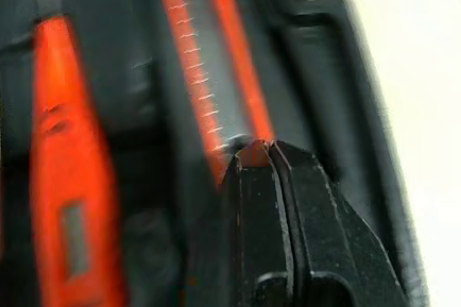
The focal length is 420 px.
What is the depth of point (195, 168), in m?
0.107
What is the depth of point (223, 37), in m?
0.116
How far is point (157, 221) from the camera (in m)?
0.104
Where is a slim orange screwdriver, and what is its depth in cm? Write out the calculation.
Pixel: (75, 207)
Edges: (31, 180), (113, 173)
Size in the image = sqrt((113 - 31)**2 + (180 - 173)**2) = 82 px
Actual size ~ 2.0 cm
Distance = focal length * actual size / size in the image = 420 * 2.0 / 82 = 10.2 cm
